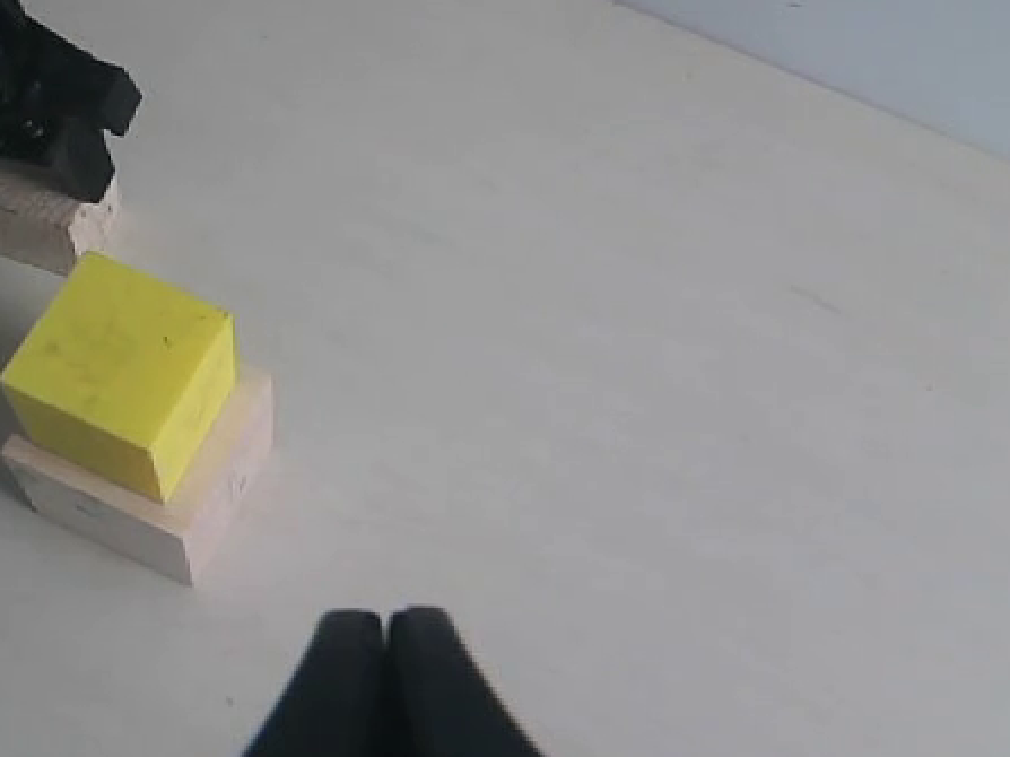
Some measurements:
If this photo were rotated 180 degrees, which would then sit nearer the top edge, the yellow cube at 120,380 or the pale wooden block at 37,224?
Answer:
the yellow cube
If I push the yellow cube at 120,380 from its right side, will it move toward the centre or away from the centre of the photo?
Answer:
away from the centre
